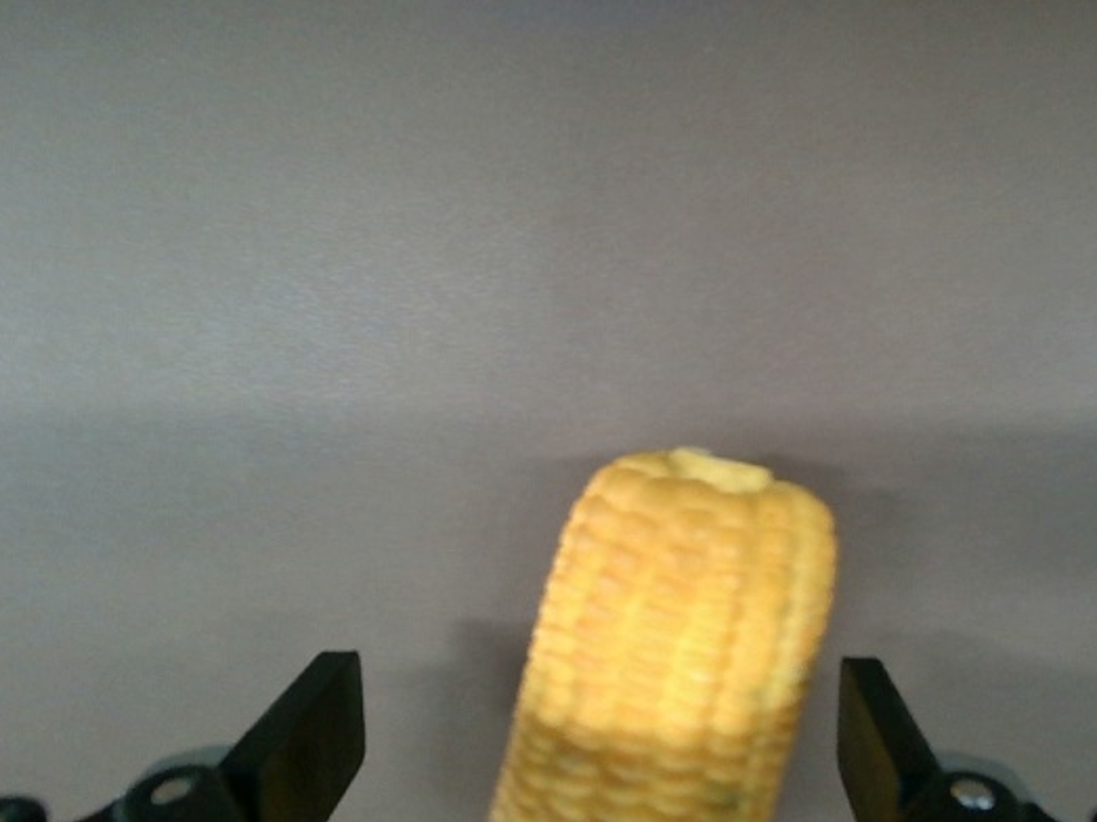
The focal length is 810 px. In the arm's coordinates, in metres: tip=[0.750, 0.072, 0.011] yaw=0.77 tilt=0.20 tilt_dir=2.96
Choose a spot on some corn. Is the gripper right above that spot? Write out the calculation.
Corn: pixel (686, 602)
Where the gripper would land: (608, 676)
Gap right in the picture ≈ 0.018 m
Gap up in the picture ≈ 0.021 m
Picture right, in the arm's axes = (cos(yaw), sin(yaw)) = (cos(0.77), sin(0.77)) = (0.718, 0.696)
Picture up, in the arm's axes = (-sin(yaw), cos(yaw)) = (-0.696, 0.718)
Move = gap right * picture right + gap up * picture up = 0.018 * (0.718, 0.696) + 0.021 * (-0.696, 0.718) = (-0.002, 0.028) m
Target = tip + move = (0.750, 0.072) + (-0.002, 0.028) = (0.748, 0.100) m
Length of the move = sqrt((-0.002)^2 + 0.028^2) = 0.028 m
Lined up (within 0.02 m)? 0.028 >= 0.02, so no
